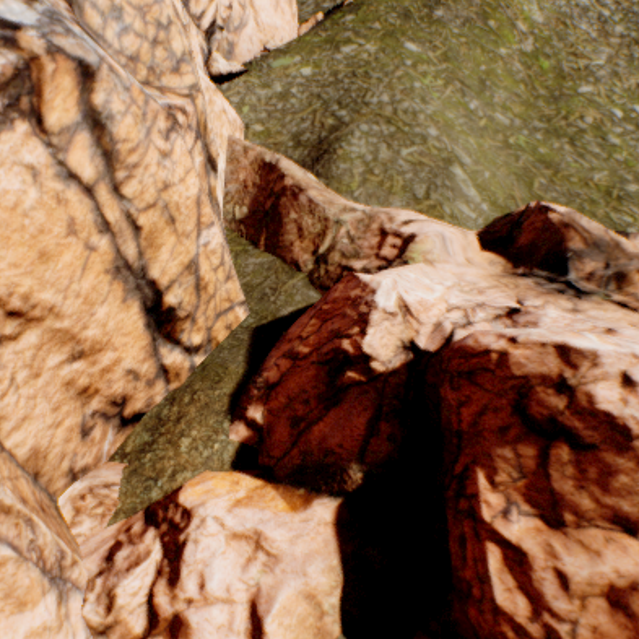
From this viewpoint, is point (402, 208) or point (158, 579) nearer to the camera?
point (158, 579)

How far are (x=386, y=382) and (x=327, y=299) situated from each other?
418 cm

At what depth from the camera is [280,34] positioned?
37910 mm

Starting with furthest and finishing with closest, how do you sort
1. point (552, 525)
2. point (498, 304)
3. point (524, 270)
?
point (524, 270), point (498, 304), point (552, 525)

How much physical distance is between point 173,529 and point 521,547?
8.35 m

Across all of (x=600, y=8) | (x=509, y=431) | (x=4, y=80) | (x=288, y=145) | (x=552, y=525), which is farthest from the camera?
(x=600, y=8)

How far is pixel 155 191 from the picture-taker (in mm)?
14205

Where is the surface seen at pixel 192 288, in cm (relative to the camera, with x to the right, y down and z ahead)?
(-440, -104, 1725)

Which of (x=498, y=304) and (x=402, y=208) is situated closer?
(x=498, y=304)

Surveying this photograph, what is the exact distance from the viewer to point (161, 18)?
15.3m

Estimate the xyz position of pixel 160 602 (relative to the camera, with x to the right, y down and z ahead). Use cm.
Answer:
(-387, 680, 1191)

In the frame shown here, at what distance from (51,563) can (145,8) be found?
15227mm

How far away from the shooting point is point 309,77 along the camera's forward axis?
32026mm

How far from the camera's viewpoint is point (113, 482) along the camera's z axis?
15179mm

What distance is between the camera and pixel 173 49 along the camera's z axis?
15.7m

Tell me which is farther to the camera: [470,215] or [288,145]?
[288,145]

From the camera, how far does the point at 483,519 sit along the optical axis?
12.0 m

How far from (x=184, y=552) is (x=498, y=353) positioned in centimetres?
911

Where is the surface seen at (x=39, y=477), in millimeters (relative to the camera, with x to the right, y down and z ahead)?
(-7626, 4296, 13073)

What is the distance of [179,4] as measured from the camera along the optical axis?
1662 centimetres

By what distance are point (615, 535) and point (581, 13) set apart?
43417 mm

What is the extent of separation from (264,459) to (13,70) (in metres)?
12.2

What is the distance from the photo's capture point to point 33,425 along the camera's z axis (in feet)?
40.3
